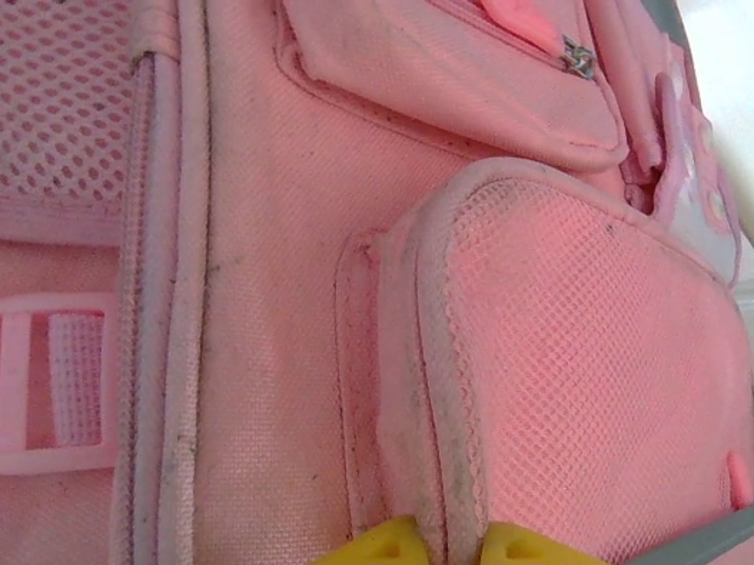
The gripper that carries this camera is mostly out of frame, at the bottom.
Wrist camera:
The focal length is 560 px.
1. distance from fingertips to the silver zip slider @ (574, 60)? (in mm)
133 millimeters
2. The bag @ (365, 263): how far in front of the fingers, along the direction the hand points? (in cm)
3.6 centimeters
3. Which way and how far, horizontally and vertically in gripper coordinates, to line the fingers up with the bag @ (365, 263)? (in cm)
1.8 centimeters to the left, 3.8 centimeters up
